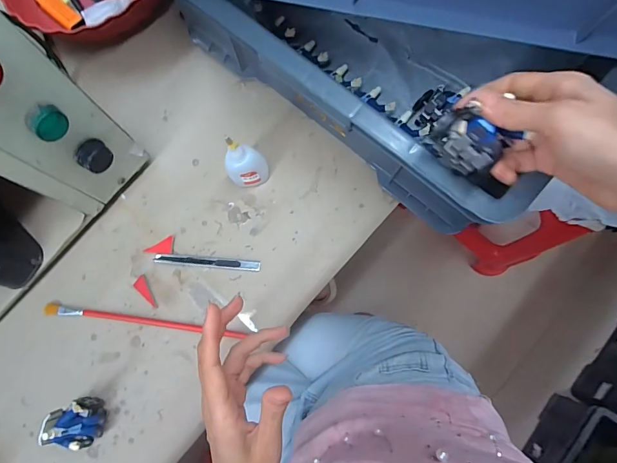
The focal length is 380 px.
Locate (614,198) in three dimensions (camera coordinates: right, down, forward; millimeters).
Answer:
(190, -20, 257)

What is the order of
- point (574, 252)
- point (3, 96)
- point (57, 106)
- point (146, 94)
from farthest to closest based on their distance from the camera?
point (574, 252)
point (146, 94)
point (57, 106)
point (3, 96)

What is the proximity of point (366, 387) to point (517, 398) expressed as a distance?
34.71 inches

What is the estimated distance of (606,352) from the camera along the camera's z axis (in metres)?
1.086

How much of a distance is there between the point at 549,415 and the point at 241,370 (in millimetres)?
1119

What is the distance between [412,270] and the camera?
1.193 metres

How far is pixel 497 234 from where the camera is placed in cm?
115.7

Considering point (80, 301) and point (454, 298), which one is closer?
point (80, 301)

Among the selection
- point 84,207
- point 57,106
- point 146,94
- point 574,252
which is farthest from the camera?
point 574,252

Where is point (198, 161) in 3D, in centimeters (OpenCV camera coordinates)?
(-13.8, -8.6, 45.8)

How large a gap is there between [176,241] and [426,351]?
35.6 centimetres

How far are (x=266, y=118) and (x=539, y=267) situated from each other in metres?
1.001

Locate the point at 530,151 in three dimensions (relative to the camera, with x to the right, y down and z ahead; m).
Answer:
(0.167, -0.061, 0.309)

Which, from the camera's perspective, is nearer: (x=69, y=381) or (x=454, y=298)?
(x=69, y=381)

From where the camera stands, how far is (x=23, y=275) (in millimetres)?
398

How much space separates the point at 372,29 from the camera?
1.518ft

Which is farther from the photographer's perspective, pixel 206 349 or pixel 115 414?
pixel 115 414

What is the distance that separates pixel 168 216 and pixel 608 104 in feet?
1.327

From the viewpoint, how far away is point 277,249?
43.7 cm

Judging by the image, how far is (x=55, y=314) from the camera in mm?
422

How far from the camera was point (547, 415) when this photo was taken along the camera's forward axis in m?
1.080

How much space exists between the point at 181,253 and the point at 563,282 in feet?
3.672

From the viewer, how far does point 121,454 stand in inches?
15.99
